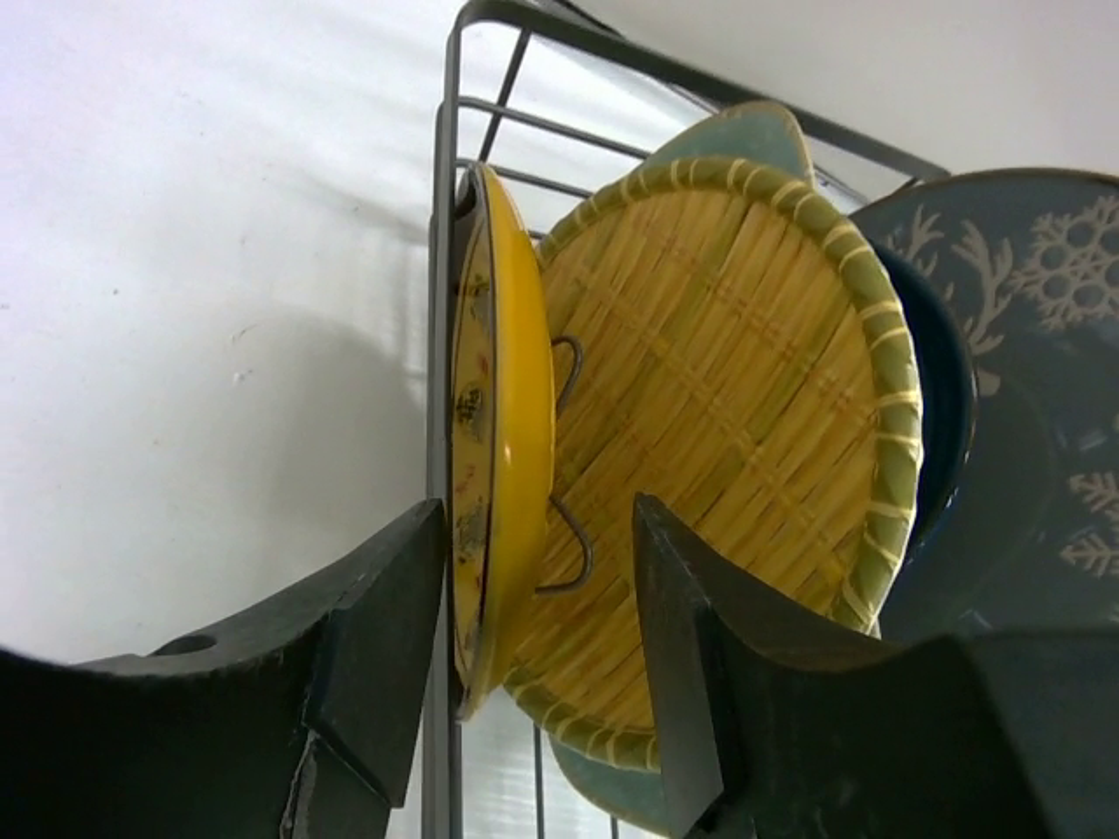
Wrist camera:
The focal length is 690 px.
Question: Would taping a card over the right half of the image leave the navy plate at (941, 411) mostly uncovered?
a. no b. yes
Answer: a

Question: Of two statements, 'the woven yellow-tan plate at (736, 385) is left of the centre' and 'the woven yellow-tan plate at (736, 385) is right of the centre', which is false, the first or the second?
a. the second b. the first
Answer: b

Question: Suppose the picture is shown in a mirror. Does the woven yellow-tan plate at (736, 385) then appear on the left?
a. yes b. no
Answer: a

